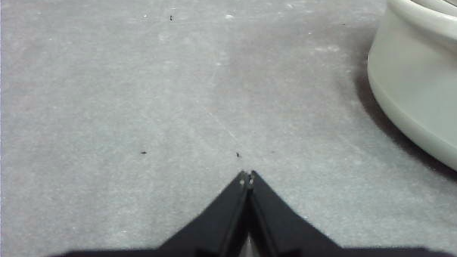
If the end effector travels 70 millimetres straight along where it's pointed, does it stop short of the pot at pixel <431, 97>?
yes

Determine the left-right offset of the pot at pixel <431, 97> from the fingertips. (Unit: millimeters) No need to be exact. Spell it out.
one hundred twenty-eight millimetres to the right

